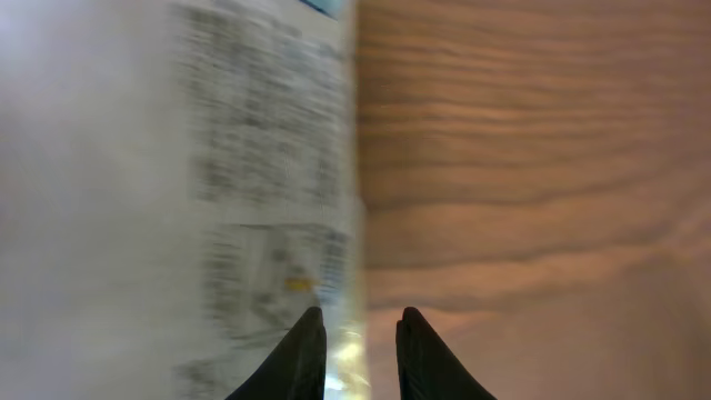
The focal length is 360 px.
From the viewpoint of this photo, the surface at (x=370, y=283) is 12.8 centimetres away.
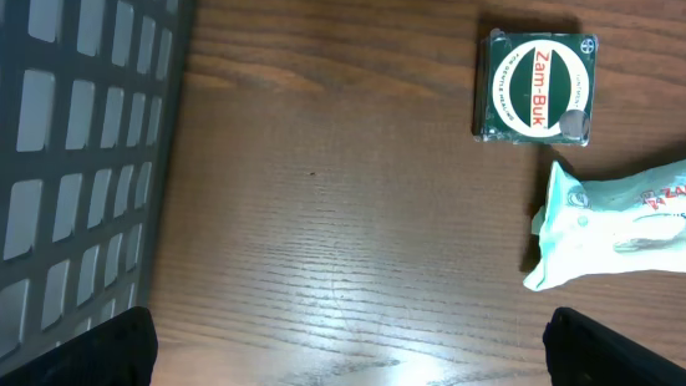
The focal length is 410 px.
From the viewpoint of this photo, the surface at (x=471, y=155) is 26.2 centimetres away.
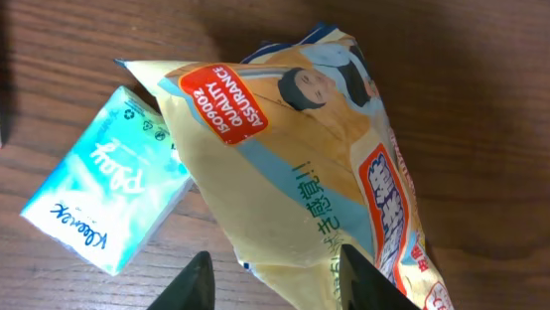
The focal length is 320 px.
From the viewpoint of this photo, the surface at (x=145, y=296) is 17.4 centimetres away.
